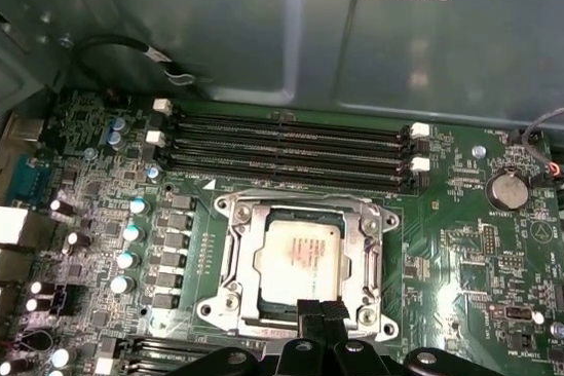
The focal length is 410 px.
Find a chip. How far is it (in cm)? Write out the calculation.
Pixel: (301, 254)
Edges: (256, 262), (339, 262)
Size in pixels = 339 - 256 = 83 px
Actual size ≈ 4.3 cm
Depth = focal length · actual size / size in pixels = 410 · 4.3 / 83 = 21.2 cm
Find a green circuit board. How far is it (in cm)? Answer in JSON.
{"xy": [465, 259], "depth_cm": 21.9}
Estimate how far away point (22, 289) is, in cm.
21.0
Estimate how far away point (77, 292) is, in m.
0.211
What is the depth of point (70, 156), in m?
0.237
